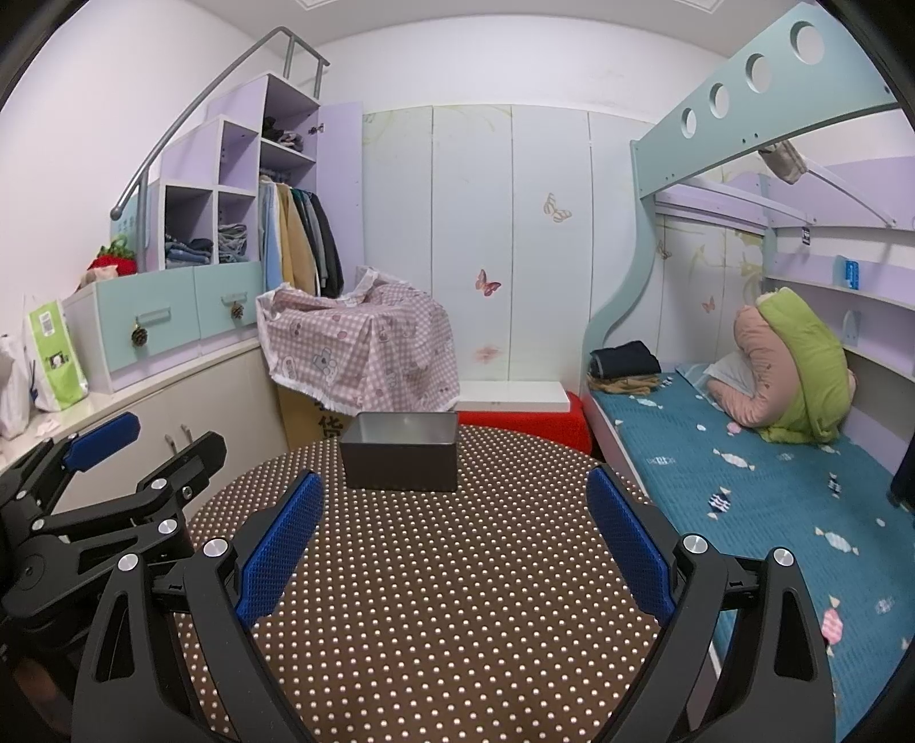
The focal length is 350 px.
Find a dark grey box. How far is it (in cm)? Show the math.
Pixel: (389, 450)
Endpoints: (340, 450), (457, 452)
Size in pixels = √((457 − 340)² + (452 − 450)²) = 117 px
Physical size ≈ 14.2 cm
Depth = focal length × physical size / size in pixels = 350 × 14.2 / 117 = 42.5 cm
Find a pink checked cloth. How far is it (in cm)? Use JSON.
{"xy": [376, 347], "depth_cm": 106.6}
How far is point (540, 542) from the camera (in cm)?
32.7
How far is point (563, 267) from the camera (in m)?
1.636
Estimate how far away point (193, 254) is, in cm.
87.0
